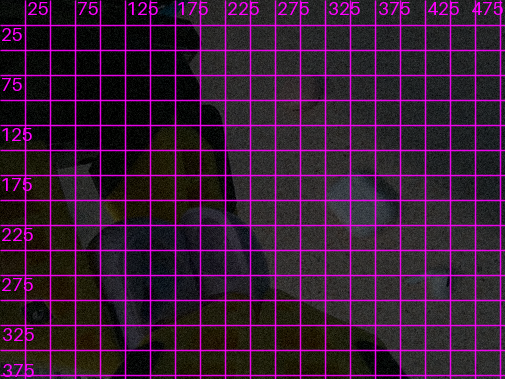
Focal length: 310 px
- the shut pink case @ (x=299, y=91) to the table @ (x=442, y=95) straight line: 5.6 inches
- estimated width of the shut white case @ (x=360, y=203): 2.2 inches
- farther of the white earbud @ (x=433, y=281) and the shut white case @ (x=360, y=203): the shut white case
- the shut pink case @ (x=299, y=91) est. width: 1.9 inches
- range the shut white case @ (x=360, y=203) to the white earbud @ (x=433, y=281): 3.2 inches
